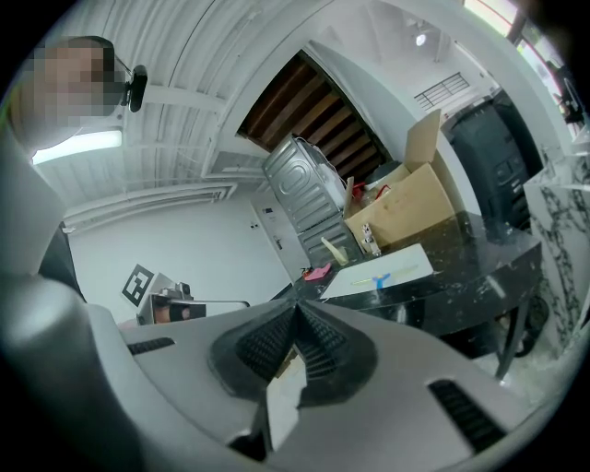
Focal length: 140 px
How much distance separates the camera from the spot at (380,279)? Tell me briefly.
About 22.6 inches from the camera.
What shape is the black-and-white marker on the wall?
It is square.
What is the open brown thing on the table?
It is a cardboard box.
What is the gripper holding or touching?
A pale, flat piece of something between its jaws.
